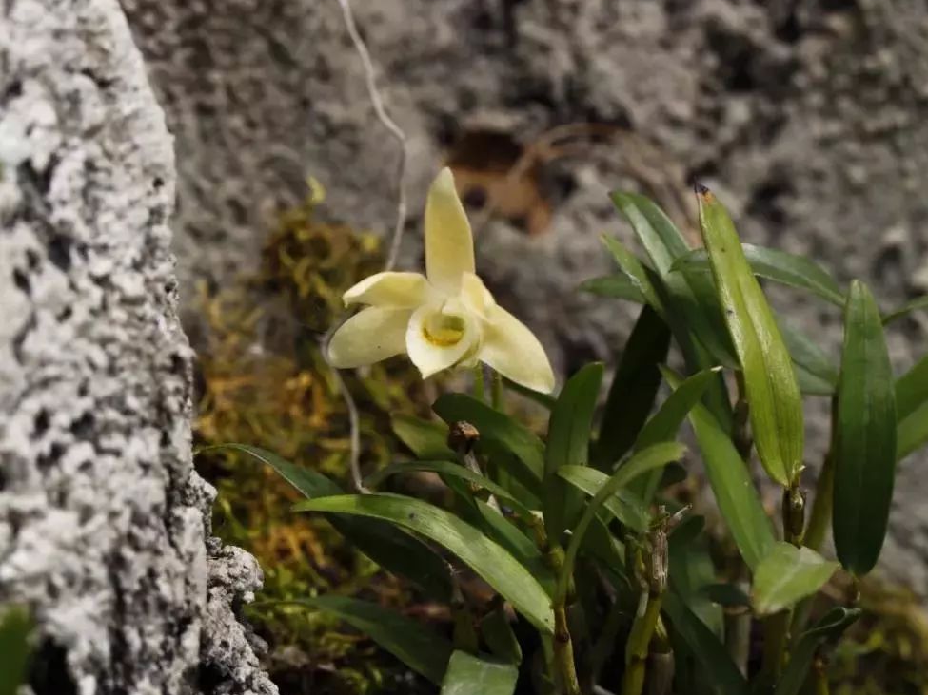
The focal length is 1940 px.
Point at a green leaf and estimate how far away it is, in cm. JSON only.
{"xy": [756, 347], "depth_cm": 30.9}
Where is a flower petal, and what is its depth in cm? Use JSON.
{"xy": [447, 235], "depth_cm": 30.5}
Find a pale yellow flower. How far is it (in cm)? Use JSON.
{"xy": [440, 309], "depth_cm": 30.8}
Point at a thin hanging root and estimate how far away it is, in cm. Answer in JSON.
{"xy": [364, 59], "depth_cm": 38.8}
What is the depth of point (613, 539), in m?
0.316
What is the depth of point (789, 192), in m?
0.427
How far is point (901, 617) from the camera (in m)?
0.405
